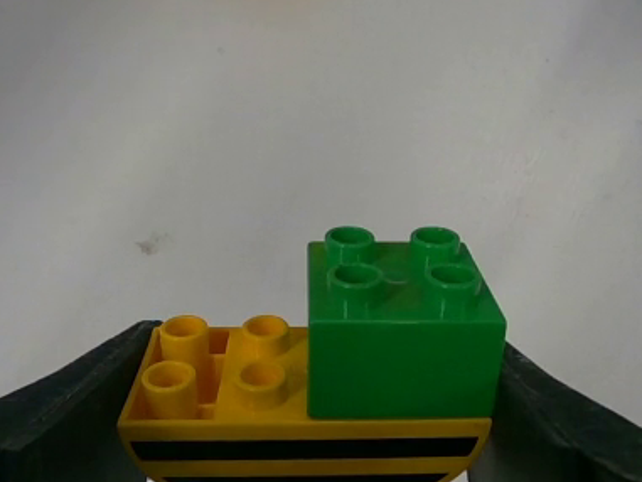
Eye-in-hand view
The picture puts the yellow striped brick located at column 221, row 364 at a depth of 125 mm.
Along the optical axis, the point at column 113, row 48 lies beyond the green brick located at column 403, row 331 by 361 mm.
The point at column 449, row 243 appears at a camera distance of 116 mm.
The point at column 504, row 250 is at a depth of 377 mm.
